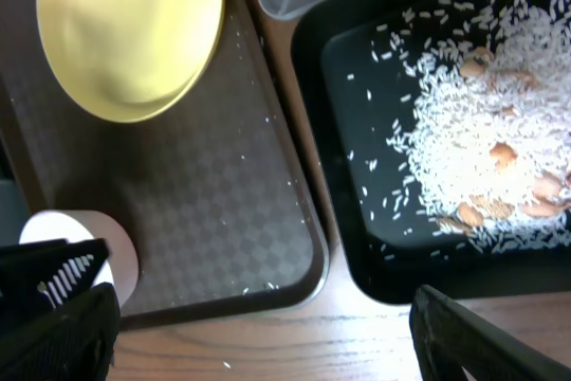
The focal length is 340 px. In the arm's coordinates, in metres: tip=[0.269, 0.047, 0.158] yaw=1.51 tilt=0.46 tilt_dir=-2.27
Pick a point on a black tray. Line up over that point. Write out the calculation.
Black tray: at (349, 233)
Where the gripper would land: (341, 209)
Gap right in the image ≈ 0.006 m
Gap up in the image ≈ -0.017 m
Image right, in the arm's axes = (cos(yaw), sin(yaw)) = (cos(1.51), sin(1.51)) = (0.061, 0.998)
Image up, in the arm's axes = (-sin(yaw), cos(yaw)) = (-0.998, 0.061)
Move = gap right · image right + gap up · image up = 0.006 · (0.061, 0.998) + (-0.017) · (-0.998, 0.061) = (0.017, 0.005) m
Goal = tip + move = (0.269, 0.047) + (0.017, 0.005) = (0.286, 0.052) m
Distance to move = √(0.017² + 0.005²) = 0.018 m
Lined up already (within 0.02 m)? 0.018 < 0.02, so yes
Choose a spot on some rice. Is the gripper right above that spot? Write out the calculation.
Rice: at (475, 148)
Where the gripper would land: (341, 209)
Gap right in the image ≈ 0.078 m
Gap up in the image ≈ 0.041 m
Image right, in the arm's axes = (cos(yaw), sin(yaw)) = (cos(1.51), sin(1.51)) = (0.061, 0.998)
Image up, in the arm's axes = (-sin(yaw), cos(yaw)) = (-0.998, 0.061)
Move = gap right · image right + gap up · image up = 0.078 · (0.061, 0.998) + 0.041 · (-0.998, 0.061) = (-0.036, 0.080) m
Goal = tip + move = (0.269, 0.047) + (-0.036, 0.080) = (0.233, 0.127) m
Distance to move = √((-0.036)² + 0.080²) = 0.088 m
Lined up (within 0.02 m)? 0.088 ≥ 0.02, so no
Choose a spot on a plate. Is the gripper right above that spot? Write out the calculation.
Plate: at (131, 53)
Where the gripper would land: (341, 209)
Gap right in the image ≈ -0.185 m
Gap up in the image ≈ 0.117 m
Image right, in the arm's axes = (cos(yaw), sin(yaw)) = (cos(1.51), sin(1.51)) = (0.061, 0.998)
Image up, in the arm's axes = (-sin(yaw), cos(yaw)) = (-0.998, 0.061)
Move = gap right · image right + gap up · image up = -0.185 · (0.061, 0.998) + 0.117 · (-0.998, 0.061) = (-0.128, -0.177) m
Goal = tip + move = (0.269, 0.047) + (-0.128, -0.177) = (0.141, -0.130) m
Distance to move = √((-0.128)² + (-0.177)²) = 0.218 m
Lined up (within 0.02 m)? 0.218 ≥ 0.02, so no
